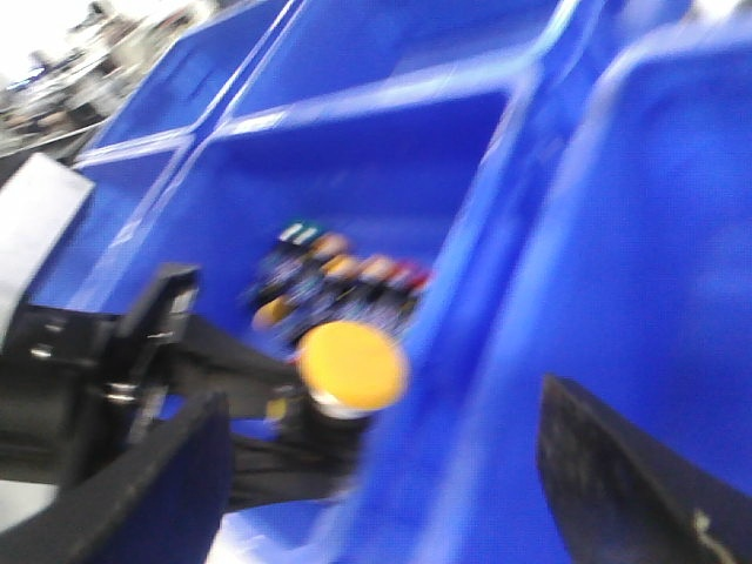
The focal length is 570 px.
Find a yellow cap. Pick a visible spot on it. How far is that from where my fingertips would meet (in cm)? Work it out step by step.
Where the fingertips would meet: pixel (384, 426), depth: about 11.7 cm
Yellow cap: pixel (350, 361), depth: about 19.7 cm
Forward = object depth - fingertip depth = 19.7 - 11.7 = 8.0 cm
Right of the fingertips: about -1.1 cm
Down from the fingertips: about 0.0 cm
Total distance = sqrt(forward^2 + right^2 + down^2) = sqrt(8.0^2 + (-1.1)^2 + 0.0^2) = 8.1 cm
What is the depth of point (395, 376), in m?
0.197
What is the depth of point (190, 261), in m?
0.627
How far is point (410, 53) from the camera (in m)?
0.790
